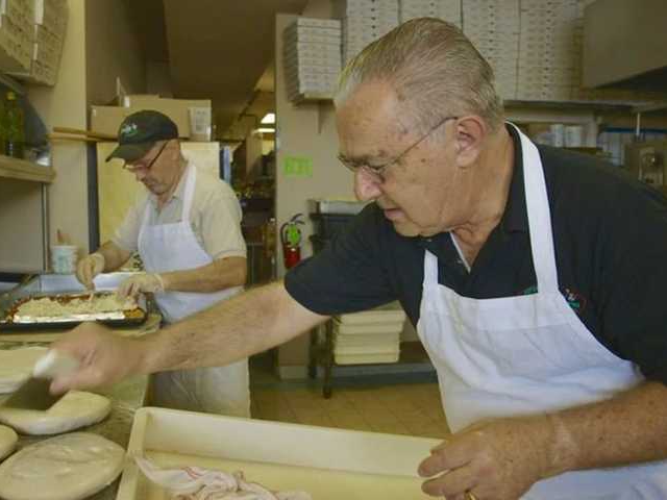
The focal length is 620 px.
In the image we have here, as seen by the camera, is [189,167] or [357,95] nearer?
[357,95]

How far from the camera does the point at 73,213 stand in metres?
3.48

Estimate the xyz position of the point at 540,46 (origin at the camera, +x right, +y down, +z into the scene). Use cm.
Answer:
(147, -145, 441)

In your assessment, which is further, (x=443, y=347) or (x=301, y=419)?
(x=301, y=419)

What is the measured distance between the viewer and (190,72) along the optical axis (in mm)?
6913

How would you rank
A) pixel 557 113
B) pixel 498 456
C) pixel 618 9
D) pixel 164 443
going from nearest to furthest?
pixel 498 456 → pixel 164 443 → pixel 618 9 → pixel 557 113

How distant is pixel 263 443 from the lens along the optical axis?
123cm

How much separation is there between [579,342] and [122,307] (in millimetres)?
1785

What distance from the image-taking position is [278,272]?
4.81 metres

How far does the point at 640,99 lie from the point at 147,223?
3.88 metres

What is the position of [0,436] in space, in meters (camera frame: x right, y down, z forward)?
(-0.65, 0.36, 1.21)

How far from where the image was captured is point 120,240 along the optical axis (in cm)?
286

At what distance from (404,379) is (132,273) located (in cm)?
245

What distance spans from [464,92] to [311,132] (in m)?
3.74

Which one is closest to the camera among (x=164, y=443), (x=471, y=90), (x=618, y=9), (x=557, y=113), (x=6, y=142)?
(x=471, y=90)

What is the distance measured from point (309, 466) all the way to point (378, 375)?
3577mm

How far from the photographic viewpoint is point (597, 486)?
3.79 ft

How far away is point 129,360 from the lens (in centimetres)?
124

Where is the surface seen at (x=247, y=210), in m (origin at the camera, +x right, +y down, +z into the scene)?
(-1.07, -0.48, 7.74)

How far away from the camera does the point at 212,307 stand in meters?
1.42

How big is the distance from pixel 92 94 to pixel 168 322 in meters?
1.69

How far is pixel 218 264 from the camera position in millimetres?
2355

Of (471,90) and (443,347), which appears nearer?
(471,90)
